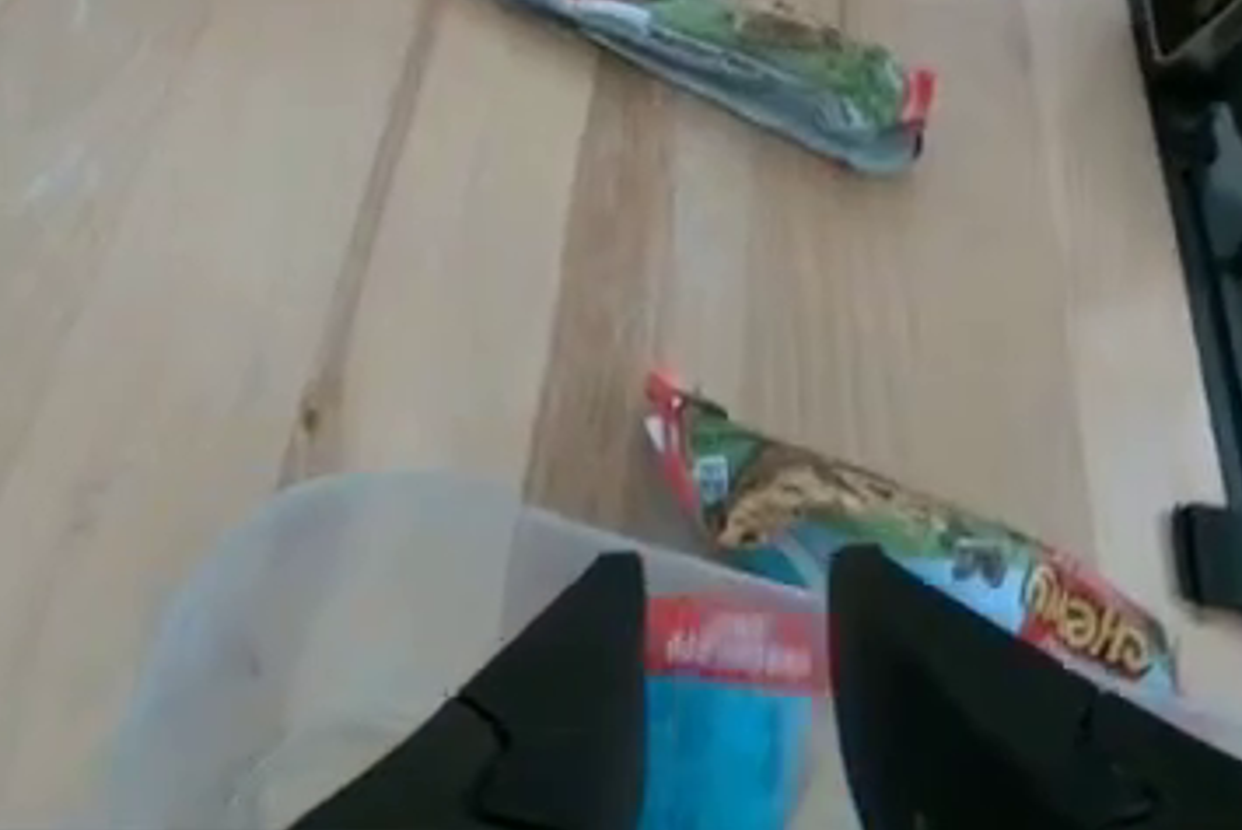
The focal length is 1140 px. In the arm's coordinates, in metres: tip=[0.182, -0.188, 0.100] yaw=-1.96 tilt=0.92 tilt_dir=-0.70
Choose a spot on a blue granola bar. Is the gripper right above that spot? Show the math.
Blue granola bar: pixel (718, 772)
Spot straight below the gripper: (451, 779)
Offset right in the image ≈ 0.015 m
Offset up in the image ≈ -0.011 m
Image right, in the arm's axes = (cos(yaw), sin(yaw)) = (cos(-1.96), sin(-1.96)) = (-0.379, -0.925)
Image up, in the arm's axes = (-sin(yaw), cos(yaw)) = (0.925, -0.379)
Move = offset right · image right + offset up · image up = 0.015 · (-0.379, -0.925) + (-0.011) · (0.925, -0.379) = (-0.016, -0.010) m
Goal = tip + move = (0.182, -0.188) + (-0.016, -0.010) = (0.166, -0.198) m
Length of the move = √((-0.016)² + (-0.010)²) = 0.019 m
Lined up (within 0.02 m)? 0.019 < 0.02, so yes
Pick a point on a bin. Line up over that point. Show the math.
Bin: pixel (337, 635)
Spot straight below the gripper: (451, 779)
Offset right in the image ≈ -0.022 m
Offset up in the image ≈ 0.024 m
Image right, in the arm's axes = (cos(yaw), sin(yaw)) = (cos(-1.96), sin(-1.96)) = (-0.379, -0.925)
Image up, in the arm's axes = (-sin(yaw), cos(yaw)) = (0.925, -0.379)
Move = offset right · image right + offset up · image up = -0.022 · (-0.379, -0.925) + 0.024 · (0.925, -0.379) = (0.031, 0.011) m
Goal = tip + move = (0.182, -0.188) + (0.031, 0.011) = (0.213, -0.177) m
Length of the move = √(0.031² + 0.011²) = 0.033 m
Already lined up (within 0.02 m)? 0.033 ≥ 0.02, so no
